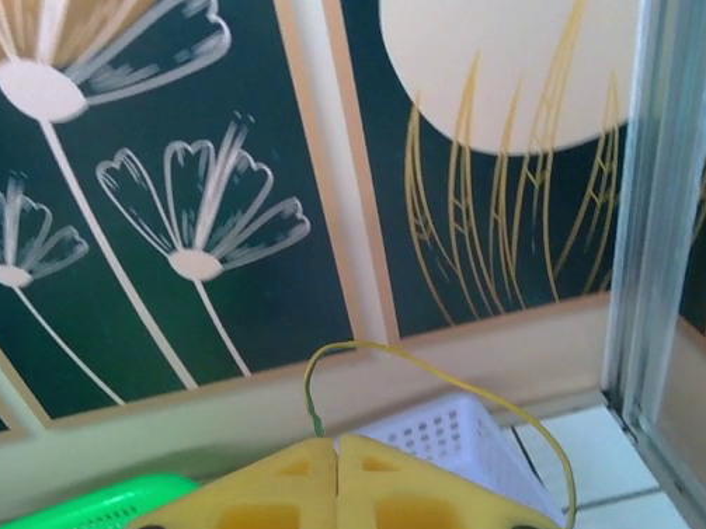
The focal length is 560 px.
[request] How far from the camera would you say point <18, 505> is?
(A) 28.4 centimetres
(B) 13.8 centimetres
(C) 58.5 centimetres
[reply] C
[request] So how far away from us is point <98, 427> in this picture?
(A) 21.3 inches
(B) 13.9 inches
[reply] A
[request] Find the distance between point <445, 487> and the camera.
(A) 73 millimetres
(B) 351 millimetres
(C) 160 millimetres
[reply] A
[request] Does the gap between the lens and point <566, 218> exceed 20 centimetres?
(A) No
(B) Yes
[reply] B
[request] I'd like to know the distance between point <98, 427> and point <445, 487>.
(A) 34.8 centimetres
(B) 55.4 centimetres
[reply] B
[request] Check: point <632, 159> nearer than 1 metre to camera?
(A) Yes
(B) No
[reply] A
